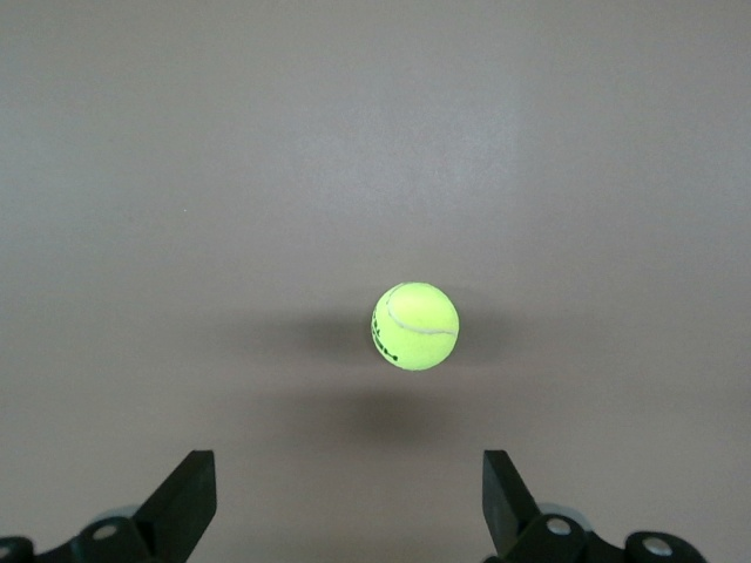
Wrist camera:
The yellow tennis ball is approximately 63 millimeters in width.
